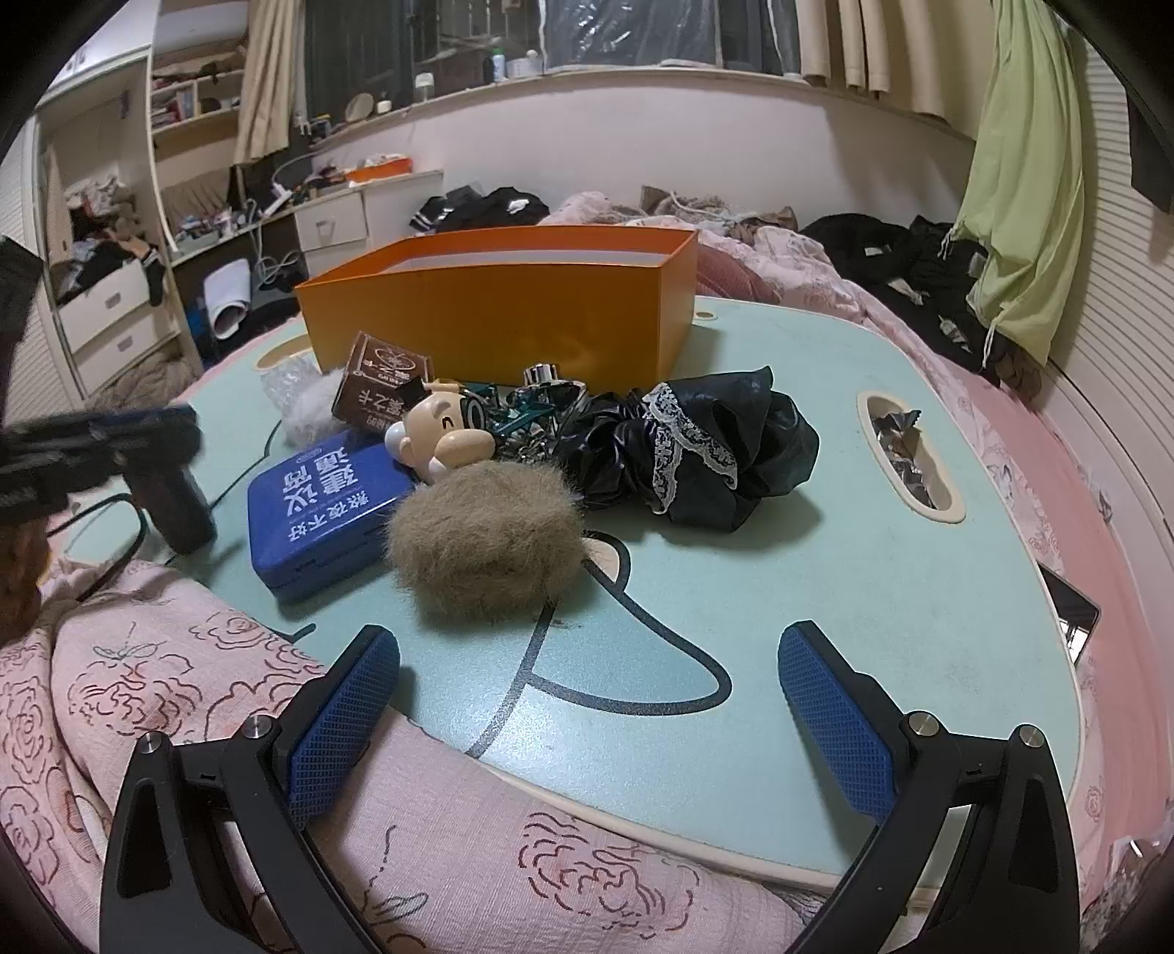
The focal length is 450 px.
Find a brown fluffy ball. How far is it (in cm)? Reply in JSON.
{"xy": [483, 543], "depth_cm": 11.3}
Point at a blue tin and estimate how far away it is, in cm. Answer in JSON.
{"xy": [322, 505], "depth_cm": 13.5}
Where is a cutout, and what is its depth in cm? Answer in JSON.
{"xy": [910, 456], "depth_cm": 18.2}
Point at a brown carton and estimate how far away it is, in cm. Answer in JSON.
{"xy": [382, 388], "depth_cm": 15.8}
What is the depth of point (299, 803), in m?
0.052
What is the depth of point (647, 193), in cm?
107.4
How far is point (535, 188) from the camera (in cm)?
122.5
